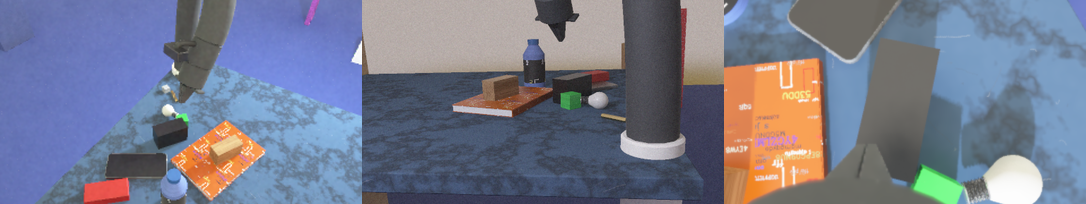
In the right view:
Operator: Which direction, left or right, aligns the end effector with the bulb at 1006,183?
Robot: right
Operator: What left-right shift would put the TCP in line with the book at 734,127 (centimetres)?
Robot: left: 11.5 cm
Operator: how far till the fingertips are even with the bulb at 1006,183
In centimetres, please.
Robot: 7.8 cm
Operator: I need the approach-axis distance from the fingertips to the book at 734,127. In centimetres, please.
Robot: 12.2 cm
